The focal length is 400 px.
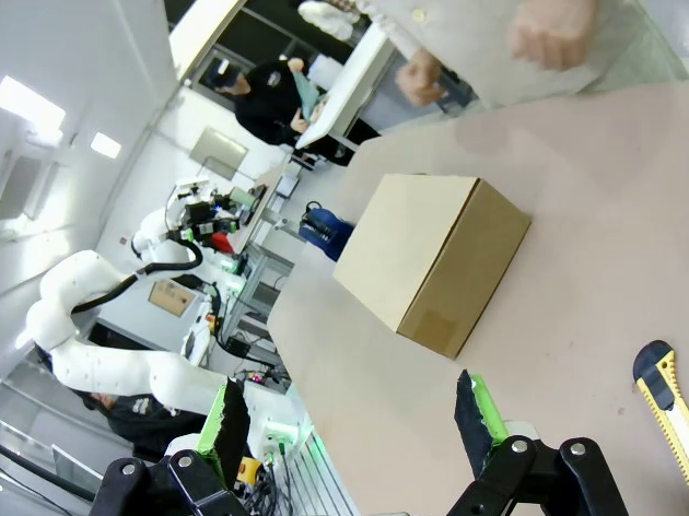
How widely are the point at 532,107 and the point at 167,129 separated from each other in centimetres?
601.7

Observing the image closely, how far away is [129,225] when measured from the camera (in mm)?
5430

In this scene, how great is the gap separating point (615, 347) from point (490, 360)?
0.141m

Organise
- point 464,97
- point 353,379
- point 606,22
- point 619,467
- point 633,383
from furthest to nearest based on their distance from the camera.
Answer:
point 464,97 > point 353,379 > point 606,22 > point 633,383 > point 619,467

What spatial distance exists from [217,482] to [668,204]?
38.0cm

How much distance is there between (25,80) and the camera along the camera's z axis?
1.674 meters

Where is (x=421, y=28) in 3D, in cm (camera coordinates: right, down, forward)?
(12.1, -36.0, 54.5)

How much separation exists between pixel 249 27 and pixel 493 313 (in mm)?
6504

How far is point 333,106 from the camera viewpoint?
185.7 cm

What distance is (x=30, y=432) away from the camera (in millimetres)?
2442

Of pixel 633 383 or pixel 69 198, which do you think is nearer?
pixel 633 383

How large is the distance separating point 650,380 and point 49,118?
3306mm

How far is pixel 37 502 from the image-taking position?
6.395ft

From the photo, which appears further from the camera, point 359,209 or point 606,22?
point 359,209

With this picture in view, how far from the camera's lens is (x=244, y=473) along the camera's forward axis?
955mm

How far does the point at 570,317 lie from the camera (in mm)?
321

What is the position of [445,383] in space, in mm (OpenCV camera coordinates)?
(114, 140, 423)

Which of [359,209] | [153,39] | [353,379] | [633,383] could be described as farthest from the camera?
[153,39]

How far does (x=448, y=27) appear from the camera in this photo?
509mm

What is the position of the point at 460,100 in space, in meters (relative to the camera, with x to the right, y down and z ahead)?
(0.820, -1.119, 2.579)

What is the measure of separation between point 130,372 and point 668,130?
3.400ft

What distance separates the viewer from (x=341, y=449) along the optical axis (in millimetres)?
525

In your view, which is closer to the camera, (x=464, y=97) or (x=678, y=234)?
(x=678, y=234)
